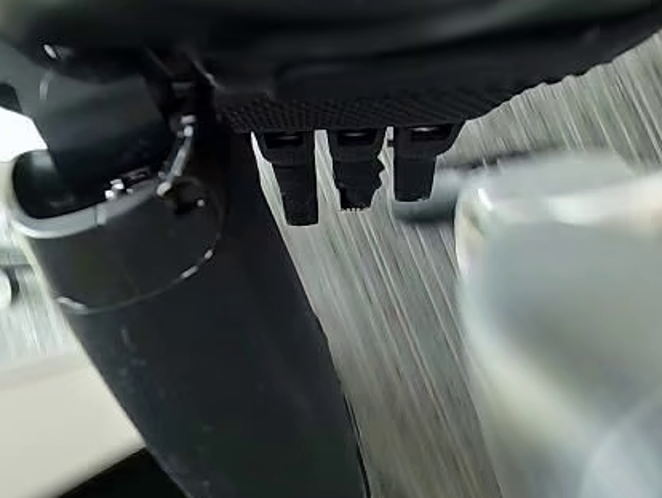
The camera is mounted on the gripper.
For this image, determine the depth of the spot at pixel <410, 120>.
7 cm or so.
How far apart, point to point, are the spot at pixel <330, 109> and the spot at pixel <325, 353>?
5 cm
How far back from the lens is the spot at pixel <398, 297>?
Somewhere near 60 cm.
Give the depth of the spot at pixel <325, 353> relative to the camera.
10 cm, roughly.
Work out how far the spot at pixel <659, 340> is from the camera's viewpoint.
18 cm, roughly.
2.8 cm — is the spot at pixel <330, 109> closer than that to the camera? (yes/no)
No
